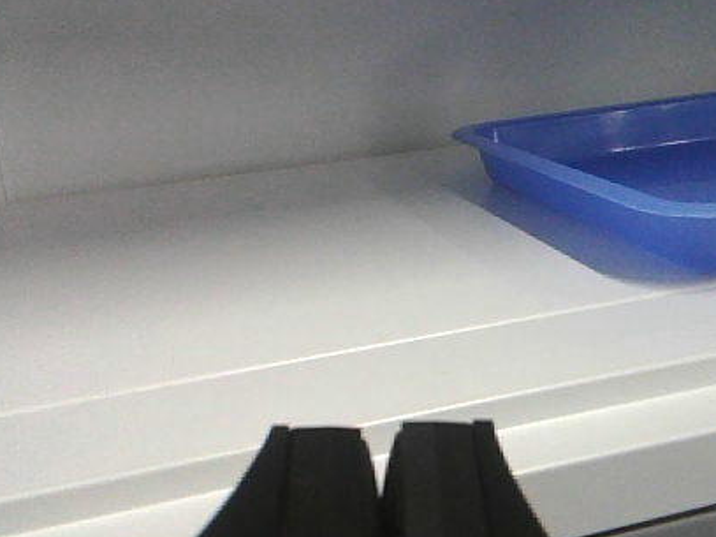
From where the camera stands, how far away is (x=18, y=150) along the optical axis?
59.1 centimetres

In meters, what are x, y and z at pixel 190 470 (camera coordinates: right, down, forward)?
(-0.045, 0.055, 0.238)

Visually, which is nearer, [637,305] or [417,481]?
[417,481]

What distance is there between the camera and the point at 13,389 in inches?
11.80

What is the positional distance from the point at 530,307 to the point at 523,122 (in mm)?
250

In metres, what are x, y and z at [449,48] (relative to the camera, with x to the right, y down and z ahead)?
(0.068, -0.163, 0.643)

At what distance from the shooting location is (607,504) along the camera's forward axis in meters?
0.238

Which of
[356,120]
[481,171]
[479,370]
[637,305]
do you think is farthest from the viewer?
[356,120]

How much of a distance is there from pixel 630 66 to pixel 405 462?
64.0cm

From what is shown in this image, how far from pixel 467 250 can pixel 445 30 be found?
29.2 centimetres

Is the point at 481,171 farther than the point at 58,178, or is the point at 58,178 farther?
the point at 58,178

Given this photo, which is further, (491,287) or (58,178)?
(58,178)

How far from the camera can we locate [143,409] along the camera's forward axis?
27.5cm

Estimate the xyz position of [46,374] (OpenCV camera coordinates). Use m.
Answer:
(-0.109, 0.037, 0.309)

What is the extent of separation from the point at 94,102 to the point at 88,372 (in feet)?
1.095

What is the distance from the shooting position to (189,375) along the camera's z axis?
0.970 feet

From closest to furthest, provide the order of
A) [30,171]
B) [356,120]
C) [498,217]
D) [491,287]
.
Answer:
[491,287] < [498,217] < [30,171] < [356,120]

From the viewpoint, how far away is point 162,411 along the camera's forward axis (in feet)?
0.894

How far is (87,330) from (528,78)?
16.91 inches

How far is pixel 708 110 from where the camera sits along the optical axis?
1.866 feet

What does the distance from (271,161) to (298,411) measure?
0.392 m

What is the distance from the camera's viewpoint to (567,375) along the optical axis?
268 millimetres

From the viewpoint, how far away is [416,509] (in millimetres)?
94
